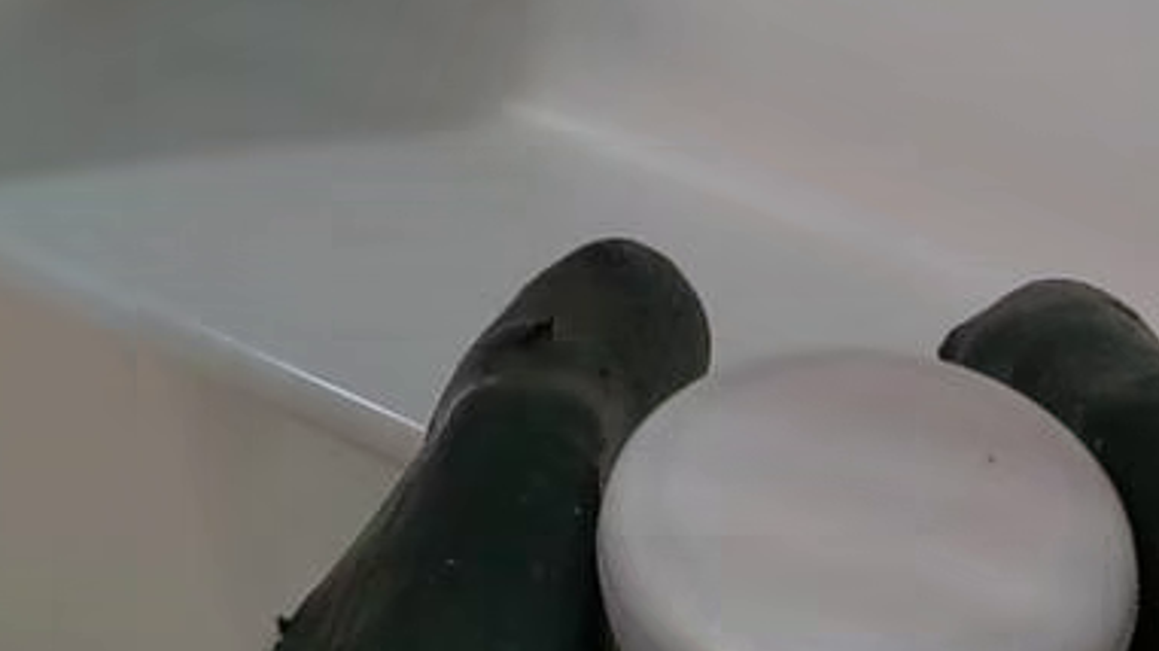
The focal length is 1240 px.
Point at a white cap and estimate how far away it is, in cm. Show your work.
Pixel: (865, 558)
Edge pixels: (616, 640), (1127, 640)
Size in the image = 1127 - 616 = 511 px
Actual size ~ 2.5 cm
Distance = focal length * actual size / size in the image = 1240 * 2.5 / 511 = 6.1 cm
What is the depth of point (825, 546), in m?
0.061
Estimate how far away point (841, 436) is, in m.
0.067
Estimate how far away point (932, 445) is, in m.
0.067
